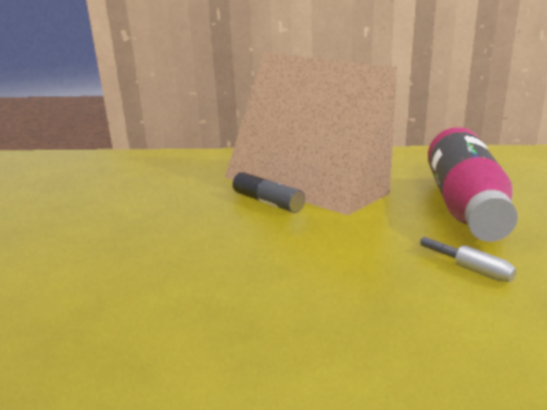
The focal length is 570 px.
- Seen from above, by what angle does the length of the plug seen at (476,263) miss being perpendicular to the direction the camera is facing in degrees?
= 50
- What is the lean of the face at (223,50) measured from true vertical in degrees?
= 0
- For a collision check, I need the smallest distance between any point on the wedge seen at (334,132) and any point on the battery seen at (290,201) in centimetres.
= 1
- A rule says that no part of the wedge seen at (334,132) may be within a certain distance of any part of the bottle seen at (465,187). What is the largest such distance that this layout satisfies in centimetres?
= 3
